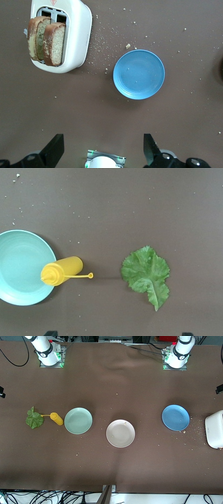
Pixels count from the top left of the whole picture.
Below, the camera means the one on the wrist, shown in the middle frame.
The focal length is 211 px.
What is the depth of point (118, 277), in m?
0.56
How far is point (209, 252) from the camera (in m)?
0.55
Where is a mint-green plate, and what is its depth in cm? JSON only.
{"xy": [10, 265], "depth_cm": 56.1}
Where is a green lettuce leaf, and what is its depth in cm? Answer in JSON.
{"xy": [146, 273], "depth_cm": 54.9}
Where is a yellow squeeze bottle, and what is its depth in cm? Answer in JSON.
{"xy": [62, 270], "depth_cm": 41.4}
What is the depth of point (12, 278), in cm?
56.5
